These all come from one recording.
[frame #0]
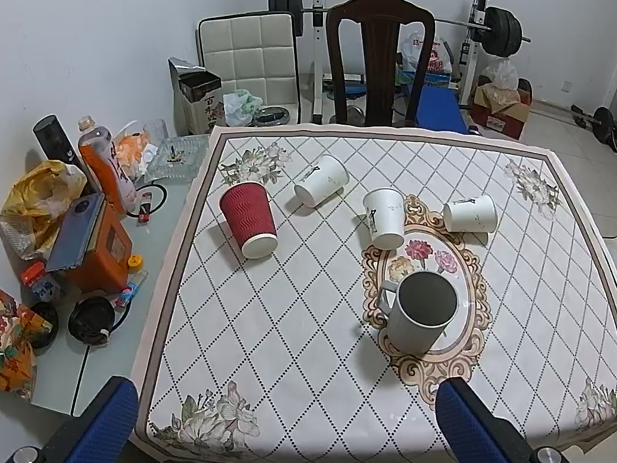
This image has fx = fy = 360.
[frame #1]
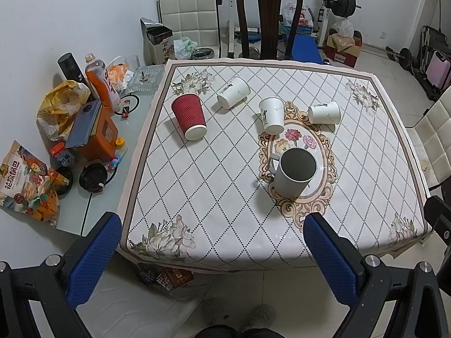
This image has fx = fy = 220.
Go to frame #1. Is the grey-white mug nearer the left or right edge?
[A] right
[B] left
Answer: [A]
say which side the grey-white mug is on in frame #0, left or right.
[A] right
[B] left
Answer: [A]
